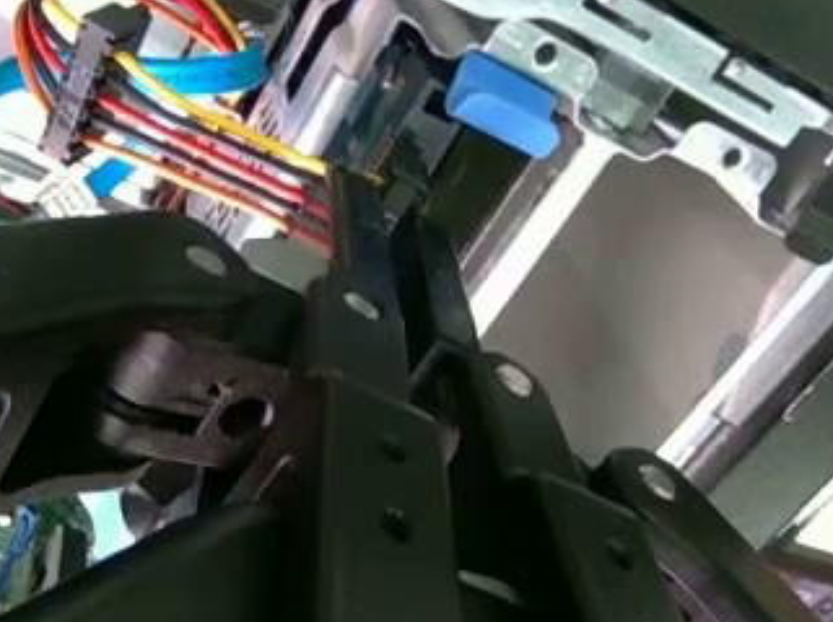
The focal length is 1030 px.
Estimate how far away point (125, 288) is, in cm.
10.1
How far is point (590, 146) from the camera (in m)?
0.160
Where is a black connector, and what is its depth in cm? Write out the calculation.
Position in the image: (112, 29)
Edge pixels: (45, 137), (129, 6)
Size in pixels = √((129 - 45)² + (137 - 6)²) = 156 px
Actual size ≈ 2.5 cm
Depth = focal length × actual size / size in pixels = 1030 × 2.5 / 156 = 16.5 cm
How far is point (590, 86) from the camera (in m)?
0.150
